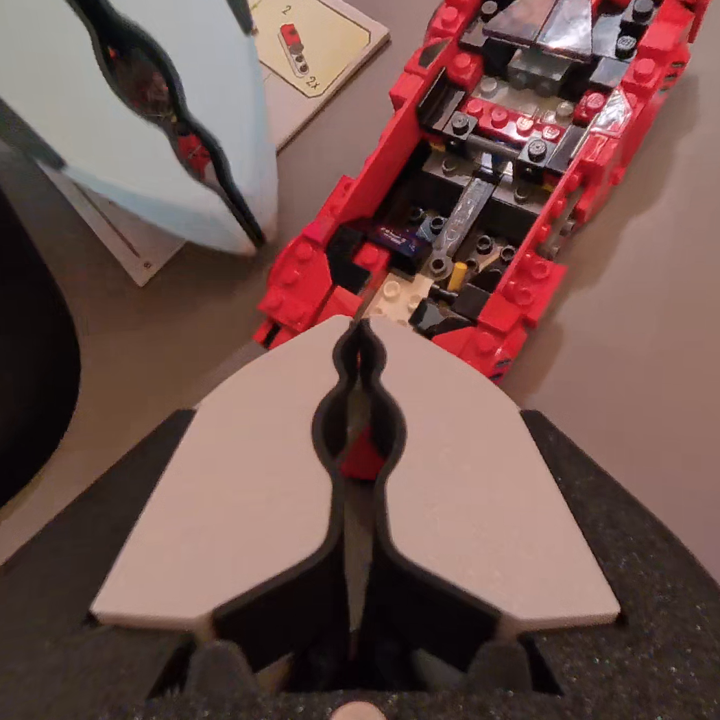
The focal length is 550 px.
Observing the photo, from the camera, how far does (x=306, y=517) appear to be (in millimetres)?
76

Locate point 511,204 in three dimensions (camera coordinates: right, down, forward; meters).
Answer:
(0.043, -0.044, 0.156)

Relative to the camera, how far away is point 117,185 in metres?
0.14

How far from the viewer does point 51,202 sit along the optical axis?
0.730ft

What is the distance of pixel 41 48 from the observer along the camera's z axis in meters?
0.13

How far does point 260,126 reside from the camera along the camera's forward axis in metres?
0.16

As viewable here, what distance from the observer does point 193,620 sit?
64 mm

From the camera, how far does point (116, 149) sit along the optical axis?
0.465 feet

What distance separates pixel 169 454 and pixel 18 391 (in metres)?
0.13

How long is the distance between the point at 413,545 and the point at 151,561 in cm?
3.3

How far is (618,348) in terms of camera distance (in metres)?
0.15

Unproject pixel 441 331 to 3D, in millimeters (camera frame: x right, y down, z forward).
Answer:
(21, -7, 141)

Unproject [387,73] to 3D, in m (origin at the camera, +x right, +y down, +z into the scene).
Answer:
(0.010, -0.101, 0.194)

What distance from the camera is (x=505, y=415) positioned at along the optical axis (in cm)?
9.3
